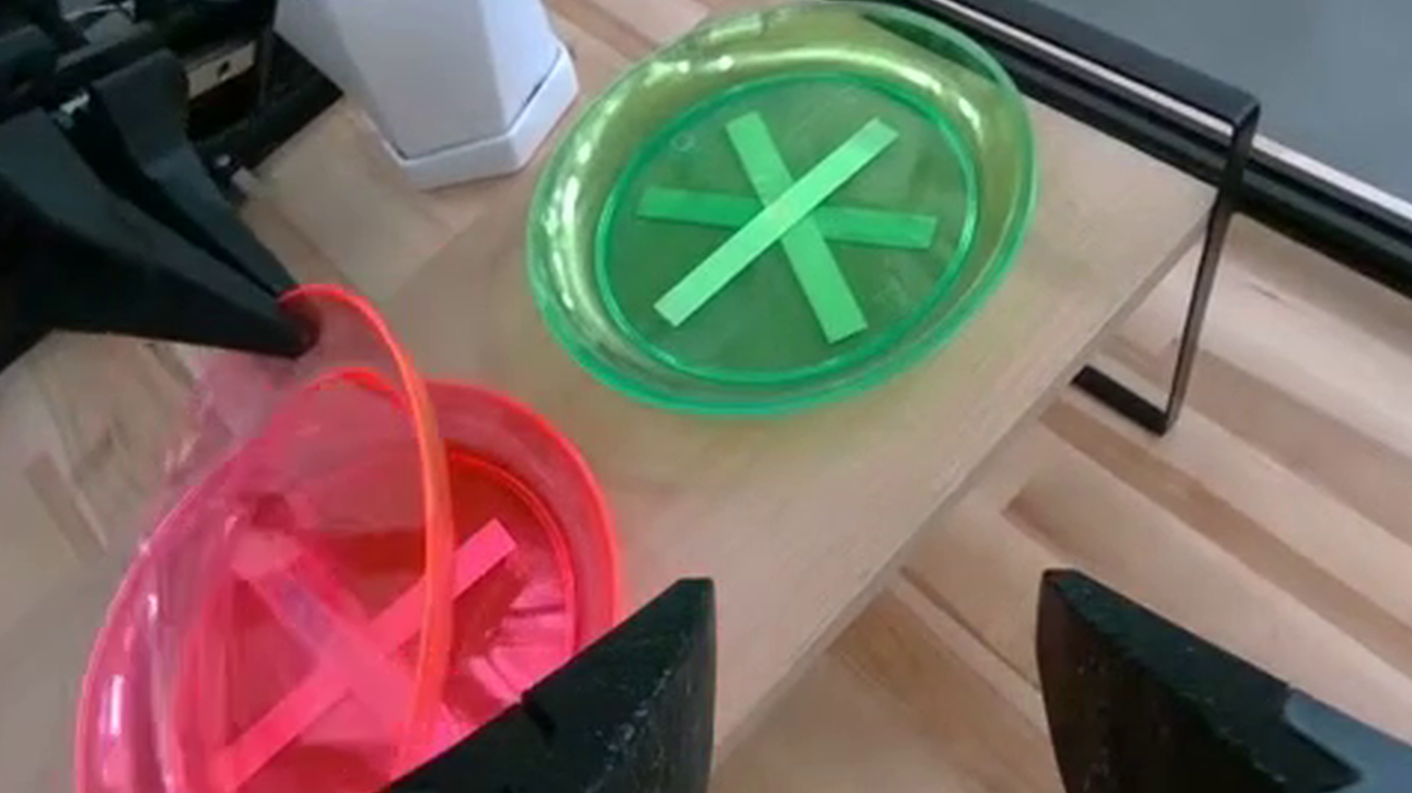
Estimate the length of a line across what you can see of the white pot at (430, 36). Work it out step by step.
True size ≈ 11.4 cm
Opposite edges: (346, 95), (544, 15)
Apparent size = sqrt((544 - 346)^2 + (95 - 15)^2) = 214 px
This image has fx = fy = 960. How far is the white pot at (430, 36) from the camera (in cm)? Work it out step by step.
Distance from the camera = focal length * true size / apparent size = 960 * 11.4 / 214 = 51.1 cm
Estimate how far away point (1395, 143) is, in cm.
145.7
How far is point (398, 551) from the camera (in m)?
0.278
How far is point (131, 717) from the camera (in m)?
0.262
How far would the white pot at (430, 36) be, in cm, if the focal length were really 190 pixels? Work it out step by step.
Distance from the camera = focal length * true size / apparent size = 190 * 11.4 / 214 = 10.1 cm
